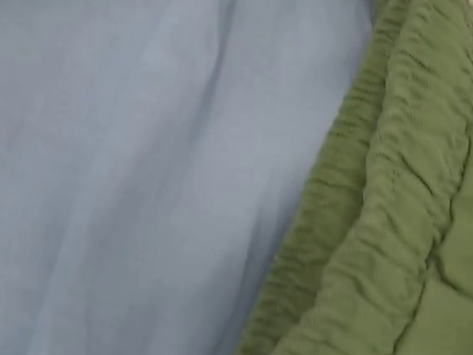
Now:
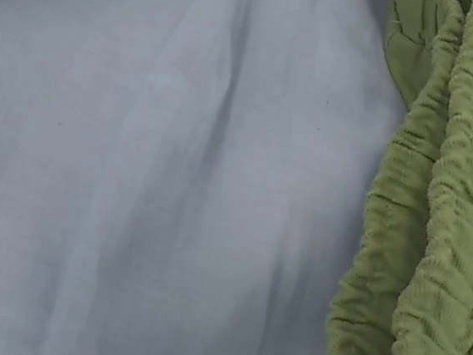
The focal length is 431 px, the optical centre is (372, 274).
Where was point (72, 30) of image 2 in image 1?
[67, 10]
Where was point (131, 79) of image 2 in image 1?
[122, 55]
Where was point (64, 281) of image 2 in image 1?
[60, 239]
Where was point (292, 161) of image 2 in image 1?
[274, 131]
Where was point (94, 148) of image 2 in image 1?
[87, 119]
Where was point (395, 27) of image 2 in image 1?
[379, 2]
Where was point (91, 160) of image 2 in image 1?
[85, 130]
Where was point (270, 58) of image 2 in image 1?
[254, 33]
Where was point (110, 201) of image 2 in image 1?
[103, 167]
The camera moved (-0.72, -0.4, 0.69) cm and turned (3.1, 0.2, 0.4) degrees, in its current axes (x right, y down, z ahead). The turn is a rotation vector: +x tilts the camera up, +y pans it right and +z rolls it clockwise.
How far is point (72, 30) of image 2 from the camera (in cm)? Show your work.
Same point in image 1: (67, 10)
Lens distortion: too large to triangulate
Depth ≈ 7.9 cm
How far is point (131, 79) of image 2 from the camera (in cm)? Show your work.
Same point in image 1: (122, 55)
Lens distortion: too large to triangulate
Depth ≈ 8.8 cm
